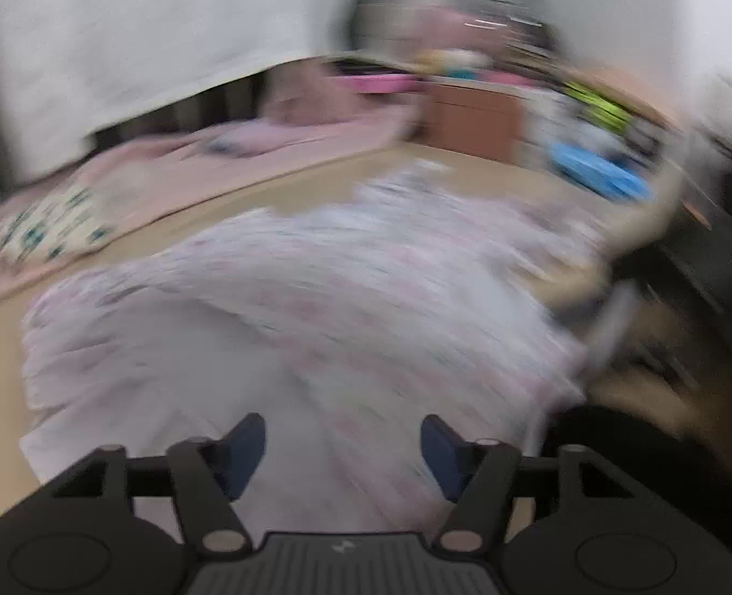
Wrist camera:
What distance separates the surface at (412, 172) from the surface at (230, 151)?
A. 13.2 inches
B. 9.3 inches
A
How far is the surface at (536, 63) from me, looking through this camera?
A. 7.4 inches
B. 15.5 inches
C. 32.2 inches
C
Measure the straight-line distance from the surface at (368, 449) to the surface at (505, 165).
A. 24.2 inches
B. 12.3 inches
A
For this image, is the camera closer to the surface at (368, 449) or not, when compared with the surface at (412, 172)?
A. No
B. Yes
B
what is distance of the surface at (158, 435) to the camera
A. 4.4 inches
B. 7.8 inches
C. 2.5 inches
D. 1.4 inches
B
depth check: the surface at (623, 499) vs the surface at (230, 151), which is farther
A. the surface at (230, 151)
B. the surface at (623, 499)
A
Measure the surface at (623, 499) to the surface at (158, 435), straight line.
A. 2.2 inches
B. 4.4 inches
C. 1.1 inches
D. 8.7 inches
D
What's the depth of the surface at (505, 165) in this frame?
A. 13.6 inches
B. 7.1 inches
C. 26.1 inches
C
